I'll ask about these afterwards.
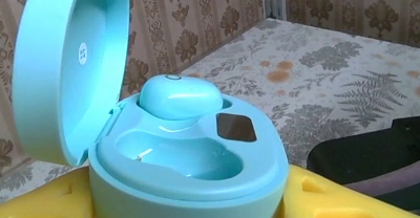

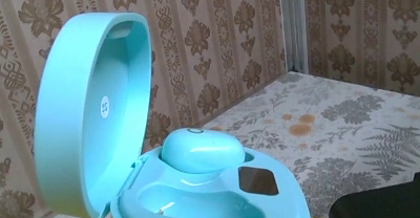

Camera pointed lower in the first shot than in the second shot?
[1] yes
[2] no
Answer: [1]
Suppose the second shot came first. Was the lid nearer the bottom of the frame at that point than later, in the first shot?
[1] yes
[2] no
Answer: [1]
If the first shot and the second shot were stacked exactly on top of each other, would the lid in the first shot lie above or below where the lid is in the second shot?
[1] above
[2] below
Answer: [1]
